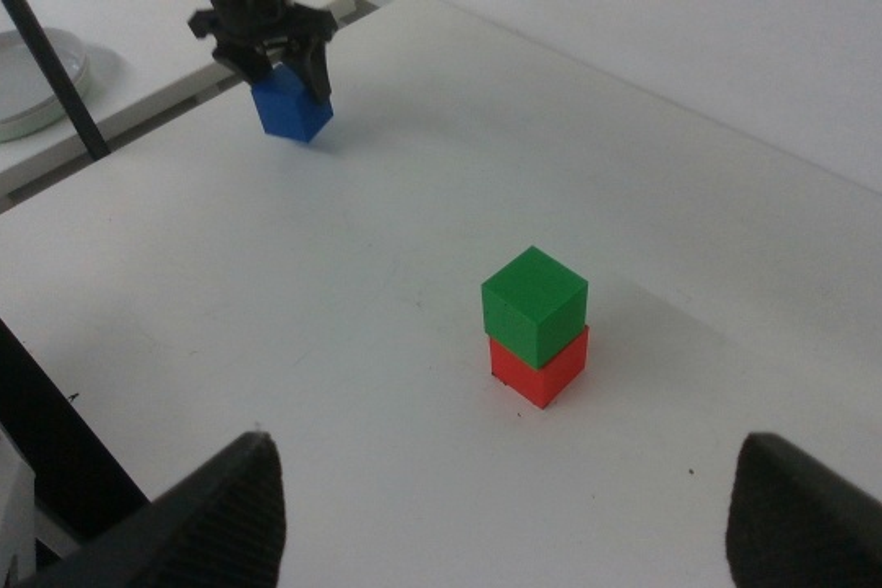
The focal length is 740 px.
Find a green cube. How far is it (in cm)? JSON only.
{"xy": [536, 293], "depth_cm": 46.8}
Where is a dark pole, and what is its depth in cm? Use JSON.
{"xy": [49, 56], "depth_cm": 66.3}
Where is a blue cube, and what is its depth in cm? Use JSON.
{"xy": [293, 116], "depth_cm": 69.9}
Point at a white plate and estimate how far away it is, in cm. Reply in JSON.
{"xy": [2, 105], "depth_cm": 79.1}
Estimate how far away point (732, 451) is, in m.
0.502
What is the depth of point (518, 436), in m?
0.514
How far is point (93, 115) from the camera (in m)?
0.789
